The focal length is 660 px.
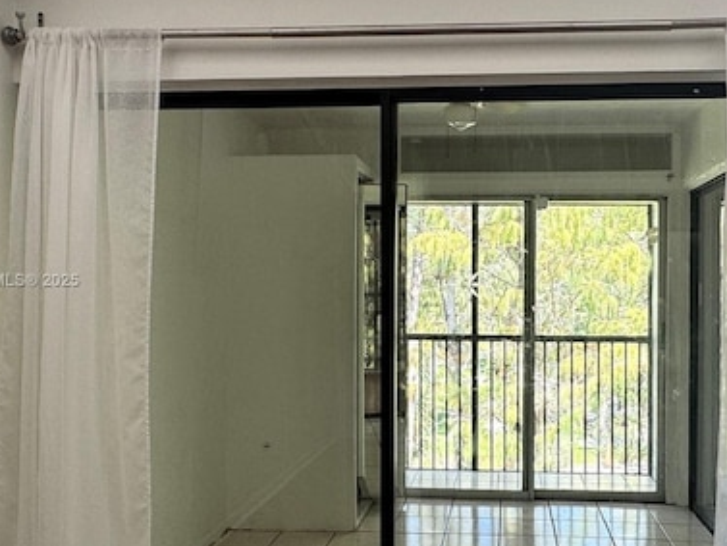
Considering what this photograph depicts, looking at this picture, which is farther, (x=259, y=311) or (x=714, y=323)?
(x=259, y=311)

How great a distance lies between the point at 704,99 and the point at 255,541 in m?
2.02

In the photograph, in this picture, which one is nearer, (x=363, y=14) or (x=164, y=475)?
(x=363, y=14)

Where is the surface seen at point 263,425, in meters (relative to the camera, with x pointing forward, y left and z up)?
(2.24, 0.32, -0.51)

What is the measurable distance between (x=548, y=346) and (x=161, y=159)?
4.46 feet

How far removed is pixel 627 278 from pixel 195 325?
1.40 m

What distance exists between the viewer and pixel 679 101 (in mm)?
1857

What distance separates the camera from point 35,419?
1.94 metres

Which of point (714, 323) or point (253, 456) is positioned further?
point (253, 456)

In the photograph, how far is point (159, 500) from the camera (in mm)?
2257

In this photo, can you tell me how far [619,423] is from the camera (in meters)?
1.98

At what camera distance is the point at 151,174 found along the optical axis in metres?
1.97

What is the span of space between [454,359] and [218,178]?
0.96m

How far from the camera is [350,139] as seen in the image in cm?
211

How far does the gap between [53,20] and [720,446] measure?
7.45 feet

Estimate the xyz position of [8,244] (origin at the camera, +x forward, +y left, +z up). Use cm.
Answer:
(204, 100, 8)

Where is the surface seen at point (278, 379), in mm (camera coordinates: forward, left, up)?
(2215, 270, -350)

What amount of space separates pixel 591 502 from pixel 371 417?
756 millimetres

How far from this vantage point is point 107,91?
77.6 inches

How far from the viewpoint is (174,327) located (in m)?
2.27

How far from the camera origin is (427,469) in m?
2.12
